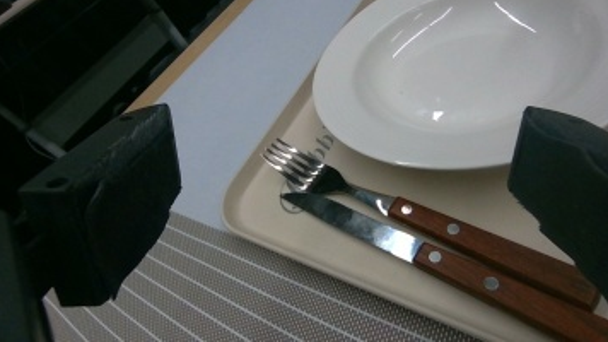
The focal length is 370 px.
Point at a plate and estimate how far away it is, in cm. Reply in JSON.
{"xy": [518, 29], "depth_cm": 27.8}
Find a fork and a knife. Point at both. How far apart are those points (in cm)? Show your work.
Fork: pixel (555, 277), depth ≈ 15.5 cm
Knife: pixel (572, 324), depth ≈ 14.2 cm
Gap in the image plane ≈ 1.3 cm
Depth gap = 15.5 - 14.2 = 1.3 cm
Straight-line distance = √(gap in the image plane² + depth gap²) = √(1.3² + 1.3²) = 1.8 cm
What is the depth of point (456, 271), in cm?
17.3
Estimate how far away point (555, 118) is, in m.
0.09
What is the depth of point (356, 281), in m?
0.19
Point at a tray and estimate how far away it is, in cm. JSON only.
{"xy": [470, 194], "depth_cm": 20.7}
